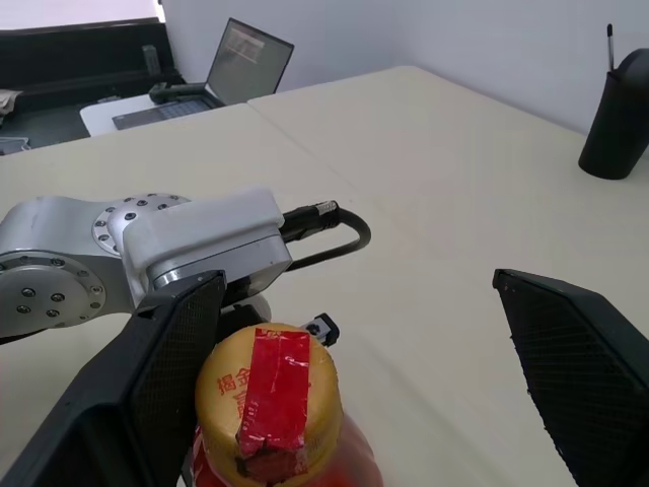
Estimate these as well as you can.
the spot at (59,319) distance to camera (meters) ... 0.199
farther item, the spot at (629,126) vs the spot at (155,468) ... spot at (629,126)
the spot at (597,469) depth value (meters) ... 0.066
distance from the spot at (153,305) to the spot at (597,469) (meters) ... 0.083
